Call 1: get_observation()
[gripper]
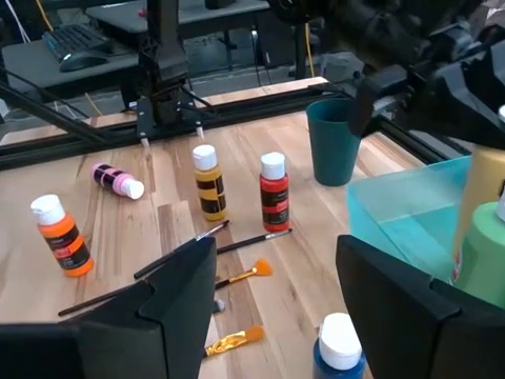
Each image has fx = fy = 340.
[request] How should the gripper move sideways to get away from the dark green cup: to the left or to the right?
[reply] left
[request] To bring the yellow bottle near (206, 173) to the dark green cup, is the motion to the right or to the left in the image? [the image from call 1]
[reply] right
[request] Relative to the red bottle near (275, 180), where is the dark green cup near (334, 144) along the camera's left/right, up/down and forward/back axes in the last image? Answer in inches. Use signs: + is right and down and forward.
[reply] [+3, -2, +2]
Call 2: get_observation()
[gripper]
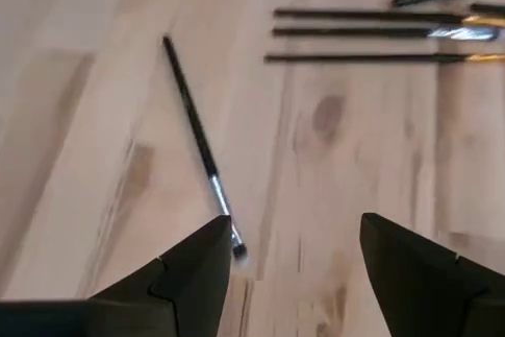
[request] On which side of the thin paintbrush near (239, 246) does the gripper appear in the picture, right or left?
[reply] right
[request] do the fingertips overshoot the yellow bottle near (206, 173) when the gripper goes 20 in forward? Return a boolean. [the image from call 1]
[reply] True
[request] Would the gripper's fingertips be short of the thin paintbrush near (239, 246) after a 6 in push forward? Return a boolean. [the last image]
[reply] False
